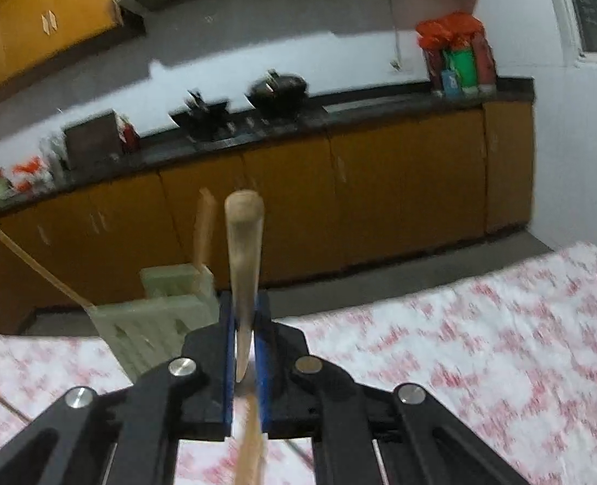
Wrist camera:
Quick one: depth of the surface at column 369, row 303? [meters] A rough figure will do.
1.5 m
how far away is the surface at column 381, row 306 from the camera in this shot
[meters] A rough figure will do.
0.5 m
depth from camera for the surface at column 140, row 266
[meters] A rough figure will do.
1.6 m
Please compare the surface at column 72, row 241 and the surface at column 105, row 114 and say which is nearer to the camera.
The surface at column 72, row 241
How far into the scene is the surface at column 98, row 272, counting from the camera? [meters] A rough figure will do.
1.6 m
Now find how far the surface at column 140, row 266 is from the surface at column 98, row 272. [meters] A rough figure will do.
0.3 m
